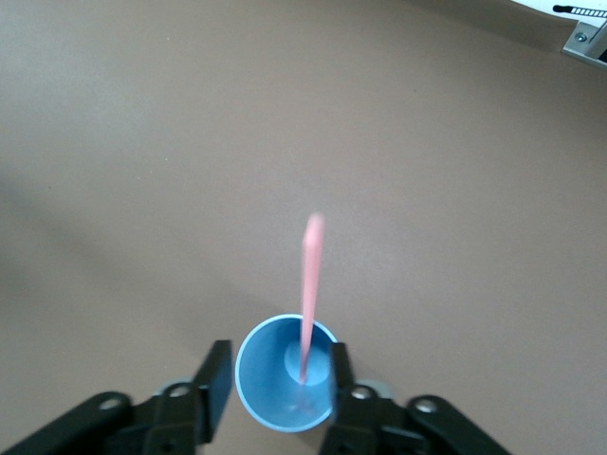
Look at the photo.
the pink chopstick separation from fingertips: 14cm
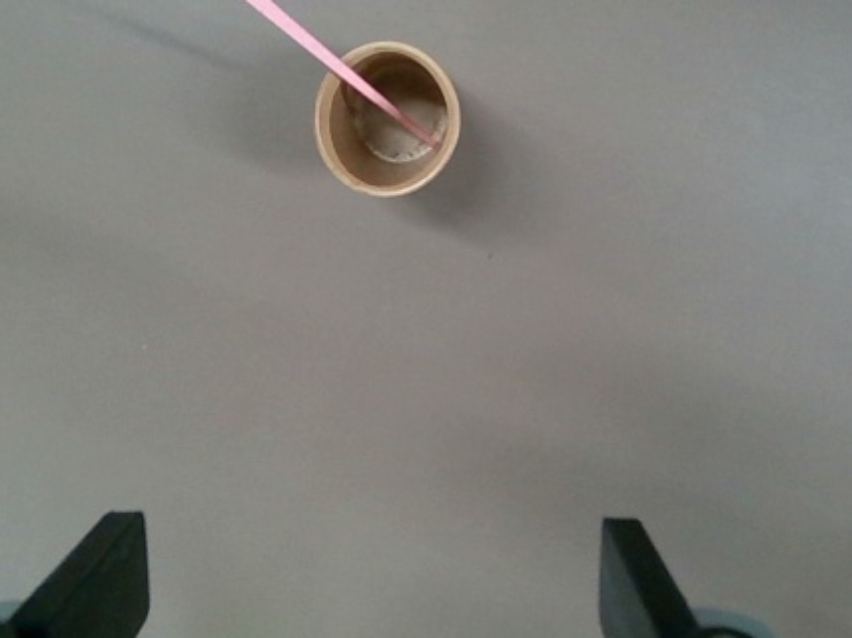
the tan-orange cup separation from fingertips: 40cm
